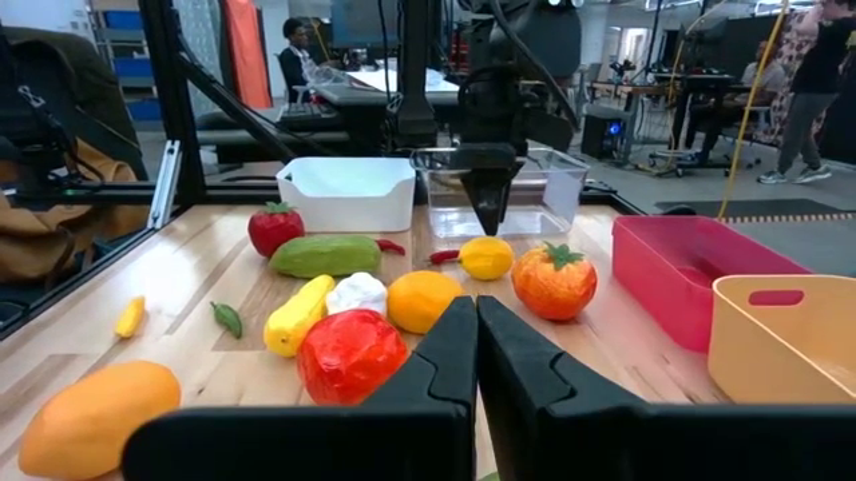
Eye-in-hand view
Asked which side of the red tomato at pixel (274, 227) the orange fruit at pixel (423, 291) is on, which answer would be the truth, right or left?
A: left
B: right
B
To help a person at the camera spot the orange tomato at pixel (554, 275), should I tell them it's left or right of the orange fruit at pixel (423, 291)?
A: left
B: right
B
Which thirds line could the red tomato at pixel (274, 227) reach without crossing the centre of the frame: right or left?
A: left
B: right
A
